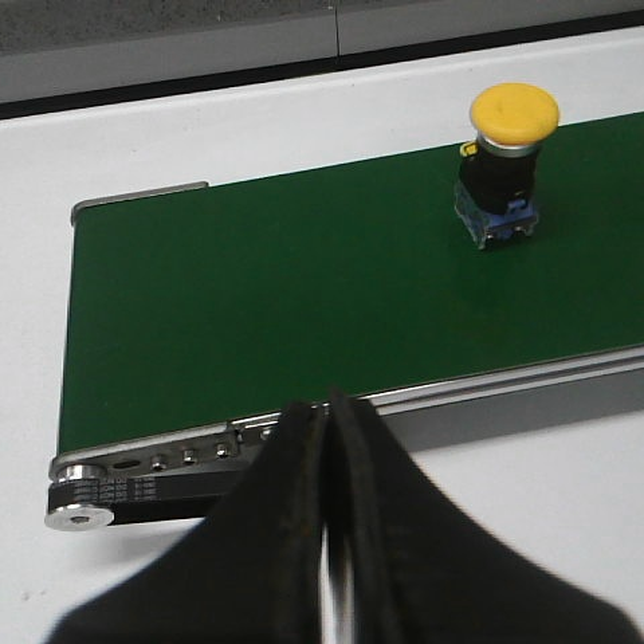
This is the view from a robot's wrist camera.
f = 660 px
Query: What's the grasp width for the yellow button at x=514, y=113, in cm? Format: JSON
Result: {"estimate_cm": 3.6}
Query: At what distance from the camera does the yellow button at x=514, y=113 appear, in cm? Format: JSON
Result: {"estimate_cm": 28.5}
